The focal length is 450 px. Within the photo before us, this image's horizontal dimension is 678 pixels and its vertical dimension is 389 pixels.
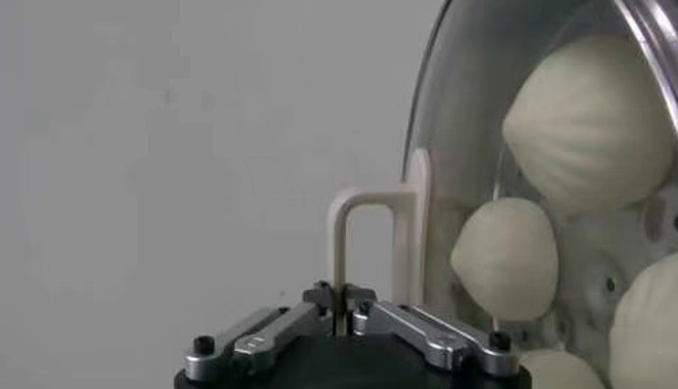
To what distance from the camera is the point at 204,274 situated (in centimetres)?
50.1

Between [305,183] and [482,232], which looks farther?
[305,183]

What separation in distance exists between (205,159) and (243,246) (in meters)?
0.11

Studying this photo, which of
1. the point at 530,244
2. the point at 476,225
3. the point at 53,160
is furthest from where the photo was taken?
the point at 53,160

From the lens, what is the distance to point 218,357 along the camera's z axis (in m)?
0.14

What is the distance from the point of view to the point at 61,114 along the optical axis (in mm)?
478

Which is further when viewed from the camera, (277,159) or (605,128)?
(277,159)

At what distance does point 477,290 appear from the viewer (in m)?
0.28

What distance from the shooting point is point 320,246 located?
51.8cm

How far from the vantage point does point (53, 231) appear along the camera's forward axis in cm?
47.7

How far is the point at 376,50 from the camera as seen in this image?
1.707 feet

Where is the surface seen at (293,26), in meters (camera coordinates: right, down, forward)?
(-0.053, -0.195, 0.511)

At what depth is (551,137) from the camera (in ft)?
0.64

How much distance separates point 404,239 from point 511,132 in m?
0.08

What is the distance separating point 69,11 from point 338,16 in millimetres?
305

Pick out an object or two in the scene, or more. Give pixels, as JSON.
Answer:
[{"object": "lid", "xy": [553, 15]}]

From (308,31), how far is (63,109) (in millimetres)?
291

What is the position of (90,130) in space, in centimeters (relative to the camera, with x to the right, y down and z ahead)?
(-27.9, -7.1, 48.2)
